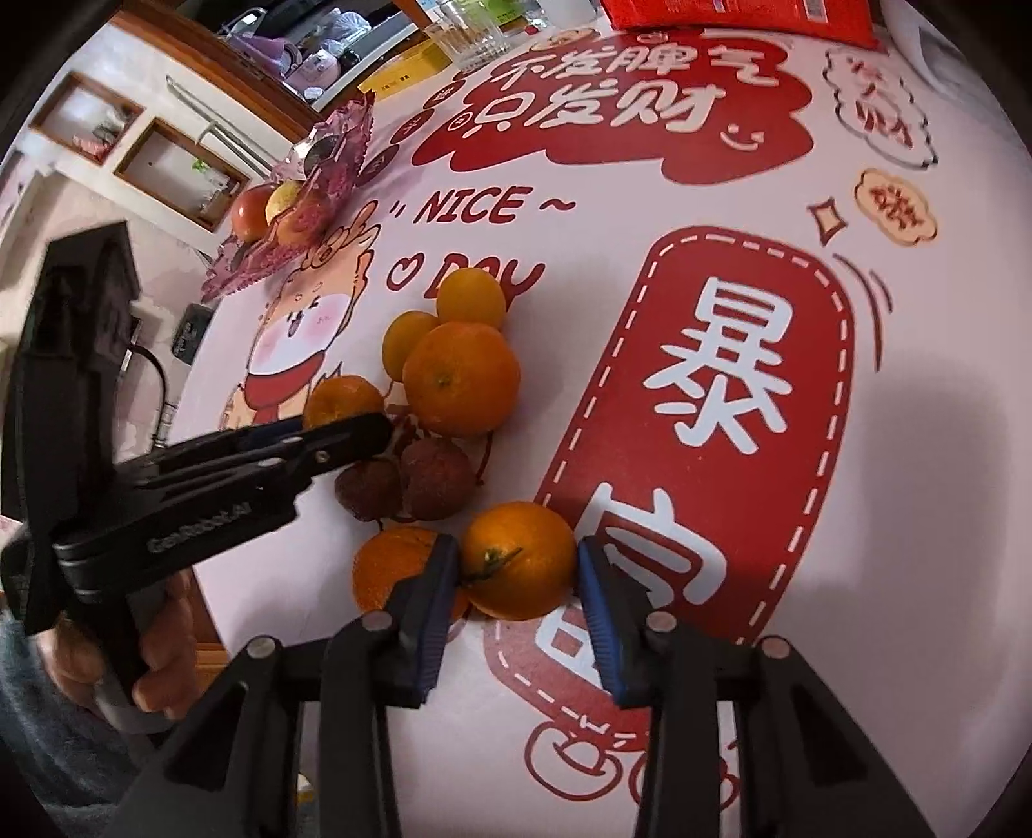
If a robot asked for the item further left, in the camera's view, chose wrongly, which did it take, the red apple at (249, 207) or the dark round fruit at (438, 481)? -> The dark round fruit
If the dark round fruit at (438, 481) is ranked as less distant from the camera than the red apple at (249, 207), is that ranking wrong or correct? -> Correct
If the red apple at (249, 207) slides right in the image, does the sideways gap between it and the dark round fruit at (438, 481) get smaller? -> Yes
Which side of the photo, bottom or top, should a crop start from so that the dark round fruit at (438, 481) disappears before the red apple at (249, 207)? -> Bottom
